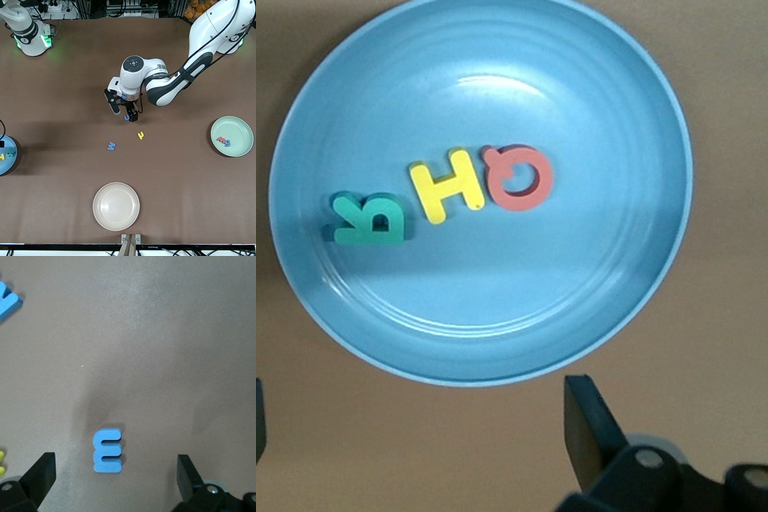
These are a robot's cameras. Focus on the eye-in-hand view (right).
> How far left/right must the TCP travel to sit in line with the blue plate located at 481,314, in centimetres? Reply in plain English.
The lateral move that lines the hand up with the blue plate located at 481,314 is 2.9cm right.
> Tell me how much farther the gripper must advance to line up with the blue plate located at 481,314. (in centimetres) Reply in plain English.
The along-axis distance from the fingertips to the blue plate located at 481,314 works out to 11.2cm.
